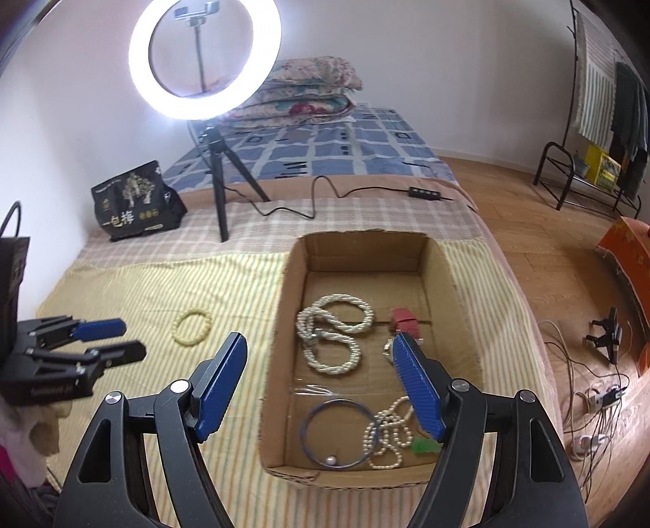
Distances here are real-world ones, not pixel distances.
- For the log: distance between the spot at column 173, row 177 and the spot at column 445, row 137? Roughly is fine.
- around 63 inches
- the spot at column 399, row 271 further from lens than the spot at column 131, row 226
(yes/no)
- no
- Depth estimate for the spot at column 499, row 322, please. Roughly is fine.
- around 10 inches
- how far away is the spot at column 445, row 137 from the camera in this shot
Roughly is fine.
- around 53 inches
- For this image, determine the depth of the spot at column 173, row 177. Roughly is fine.
- around 29 inches
- Distance from the spot at column 186, row 226 to the spot at column 399, row 271? Roughly is fine.
- around 16 inches
